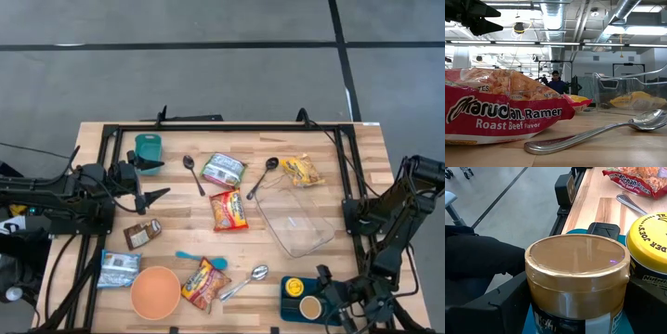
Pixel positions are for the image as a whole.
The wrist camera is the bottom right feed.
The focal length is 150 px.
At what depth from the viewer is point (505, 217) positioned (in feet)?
6.104

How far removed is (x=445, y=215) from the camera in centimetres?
211.3

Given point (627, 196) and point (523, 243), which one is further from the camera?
point (523, 243)

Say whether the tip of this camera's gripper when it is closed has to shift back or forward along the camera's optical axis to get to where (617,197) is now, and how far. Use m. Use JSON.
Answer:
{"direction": "forward", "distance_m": 0.194}

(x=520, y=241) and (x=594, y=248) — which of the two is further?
(x=520, y=241)

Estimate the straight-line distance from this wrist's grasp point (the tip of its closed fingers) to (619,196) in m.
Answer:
0.262

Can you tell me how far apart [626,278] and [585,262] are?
0.070 feet

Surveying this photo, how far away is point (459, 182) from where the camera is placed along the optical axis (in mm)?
2875

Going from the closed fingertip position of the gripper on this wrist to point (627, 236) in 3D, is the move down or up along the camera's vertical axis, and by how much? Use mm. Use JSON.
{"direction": "up", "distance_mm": 29}

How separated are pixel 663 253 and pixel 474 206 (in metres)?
2.514

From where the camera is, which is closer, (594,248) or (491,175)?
(594,248)

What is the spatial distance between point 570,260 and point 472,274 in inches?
25.59

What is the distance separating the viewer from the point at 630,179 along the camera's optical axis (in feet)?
0.954

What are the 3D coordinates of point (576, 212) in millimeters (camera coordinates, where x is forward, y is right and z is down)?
(303, 41, -76)

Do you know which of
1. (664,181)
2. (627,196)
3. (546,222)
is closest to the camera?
(664,181)

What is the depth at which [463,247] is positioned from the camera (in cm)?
60.1

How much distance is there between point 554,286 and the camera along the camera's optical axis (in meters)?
0.067

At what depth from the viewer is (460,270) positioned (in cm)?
59.2

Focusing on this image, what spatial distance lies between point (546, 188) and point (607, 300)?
222.4 centimetres

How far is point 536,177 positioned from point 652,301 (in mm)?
2598

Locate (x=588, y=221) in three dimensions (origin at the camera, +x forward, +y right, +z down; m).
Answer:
(0.280, 0.062, -0.054)

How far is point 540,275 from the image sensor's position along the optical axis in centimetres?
6.9

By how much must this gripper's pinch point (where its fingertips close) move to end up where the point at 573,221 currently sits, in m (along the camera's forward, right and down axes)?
(0.181, 0.019, -0.075)

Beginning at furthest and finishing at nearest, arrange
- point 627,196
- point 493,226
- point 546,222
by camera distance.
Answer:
point 493,226
point 546,222
point 627,196

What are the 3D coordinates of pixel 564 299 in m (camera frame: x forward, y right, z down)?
(0.067, 0.004, 0.022)

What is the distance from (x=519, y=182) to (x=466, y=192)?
0.943 m

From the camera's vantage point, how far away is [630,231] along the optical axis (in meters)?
0.106
